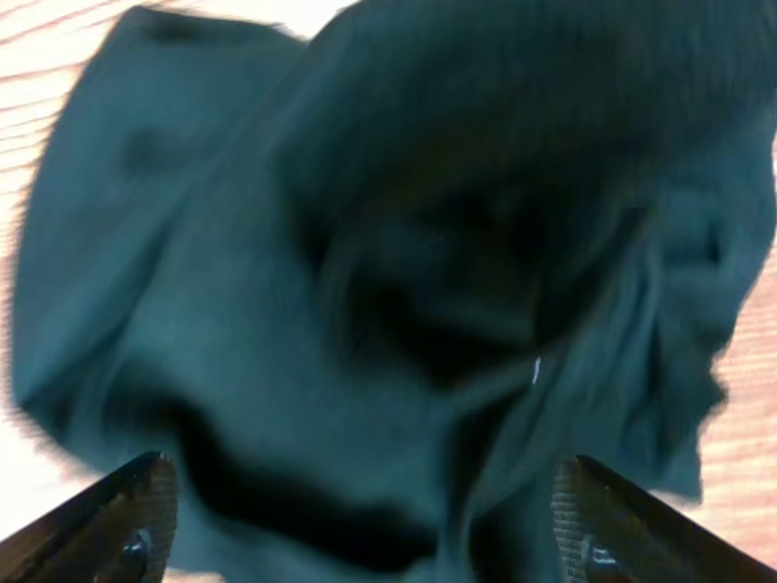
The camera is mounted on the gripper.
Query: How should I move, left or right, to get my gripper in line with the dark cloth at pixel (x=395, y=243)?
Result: Right
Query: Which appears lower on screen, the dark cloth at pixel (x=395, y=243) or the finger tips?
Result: The finger tips
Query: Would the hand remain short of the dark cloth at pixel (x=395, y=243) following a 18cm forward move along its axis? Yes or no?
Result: No
